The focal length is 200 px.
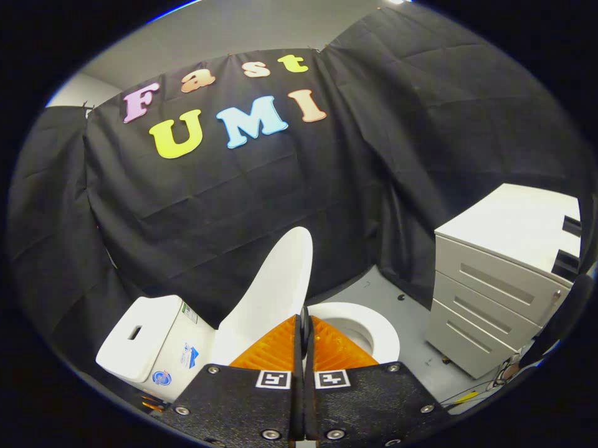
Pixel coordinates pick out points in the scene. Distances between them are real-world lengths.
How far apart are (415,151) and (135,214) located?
4.981 ft

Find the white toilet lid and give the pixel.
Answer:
[270, 292]

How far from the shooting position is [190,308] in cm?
44.1

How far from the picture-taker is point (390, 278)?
1155mm

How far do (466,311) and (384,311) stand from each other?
0.640 metres

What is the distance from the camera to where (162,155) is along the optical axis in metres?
0.895

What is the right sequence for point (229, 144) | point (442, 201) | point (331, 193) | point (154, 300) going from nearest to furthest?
1. point (154, 300)
2. point (442, 201)
3. point (229, 144)
4. point (331, 193)

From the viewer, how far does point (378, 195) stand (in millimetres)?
1218

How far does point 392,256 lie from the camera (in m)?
1.241

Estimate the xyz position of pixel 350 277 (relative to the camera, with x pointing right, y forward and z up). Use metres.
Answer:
(0.347, 1.309, -0.413)

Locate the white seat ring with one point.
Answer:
(382,330)

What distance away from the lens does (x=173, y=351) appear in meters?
0.284

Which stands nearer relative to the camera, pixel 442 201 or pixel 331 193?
pixel 442 201

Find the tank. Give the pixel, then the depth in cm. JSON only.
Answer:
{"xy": [152, 339], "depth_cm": 26.6}

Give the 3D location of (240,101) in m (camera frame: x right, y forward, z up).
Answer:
(-0.362, 0.986, 0.849)

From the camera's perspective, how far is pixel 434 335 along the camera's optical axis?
47.7cm

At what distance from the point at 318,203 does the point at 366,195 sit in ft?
1.105

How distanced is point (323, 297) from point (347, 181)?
2.738 feet

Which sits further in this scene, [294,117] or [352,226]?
[352,226]

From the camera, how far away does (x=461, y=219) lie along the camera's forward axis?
1.212ft
